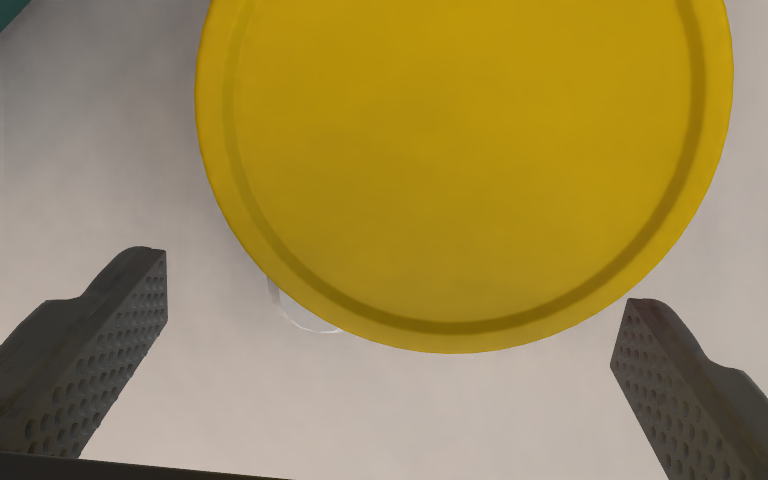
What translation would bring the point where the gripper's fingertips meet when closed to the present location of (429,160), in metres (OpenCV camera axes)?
(0.006, -0.031, -0.042)

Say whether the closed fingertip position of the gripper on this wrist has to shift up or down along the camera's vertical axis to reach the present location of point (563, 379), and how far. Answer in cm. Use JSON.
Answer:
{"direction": "down", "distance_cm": 2.5}

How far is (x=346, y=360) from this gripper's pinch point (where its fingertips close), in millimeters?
44

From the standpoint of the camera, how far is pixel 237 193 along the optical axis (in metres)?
0.122

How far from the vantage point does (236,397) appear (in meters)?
0.206

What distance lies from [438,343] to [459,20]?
62 millimetres

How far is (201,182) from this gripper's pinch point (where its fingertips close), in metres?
0.064

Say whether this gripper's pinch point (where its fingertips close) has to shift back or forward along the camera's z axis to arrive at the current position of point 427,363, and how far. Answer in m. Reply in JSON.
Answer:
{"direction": "forward", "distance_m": 0.037}

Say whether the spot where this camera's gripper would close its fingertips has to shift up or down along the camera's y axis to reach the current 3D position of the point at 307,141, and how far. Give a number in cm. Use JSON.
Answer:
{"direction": "up", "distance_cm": 3.5}

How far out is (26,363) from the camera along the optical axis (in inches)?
4.31

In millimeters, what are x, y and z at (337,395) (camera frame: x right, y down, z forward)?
(-14, 48, 205)

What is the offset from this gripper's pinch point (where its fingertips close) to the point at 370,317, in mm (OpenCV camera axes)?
(-5, -2, -31)

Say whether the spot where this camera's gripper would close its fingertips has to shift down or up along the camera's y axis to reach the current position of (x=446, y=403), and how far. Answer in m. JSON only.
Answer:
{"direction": "down", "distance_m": 0.034}

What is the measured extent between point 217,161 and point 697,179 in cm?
8.7

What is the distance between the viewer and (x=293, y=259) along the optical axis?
128 millimetres

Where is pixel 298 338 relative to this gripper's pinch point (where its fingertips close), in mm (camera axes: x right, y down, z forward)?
(-28, 12, 35)

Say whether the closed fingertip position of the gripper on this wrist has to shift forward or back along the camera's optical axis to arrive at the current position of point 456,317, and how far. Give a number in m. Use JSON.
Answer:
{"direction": "back", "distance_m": 0.030}

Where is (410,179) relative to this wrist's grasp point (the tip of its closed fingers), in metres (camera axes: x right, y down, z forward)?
(0.002, -0.028, -0.041)

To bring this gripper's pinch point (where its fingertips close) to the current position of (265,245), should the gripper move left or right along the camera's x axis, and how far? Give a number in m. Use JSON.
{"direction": "left", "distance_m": 0.025}

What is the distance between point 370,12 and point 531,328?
0.220 feet
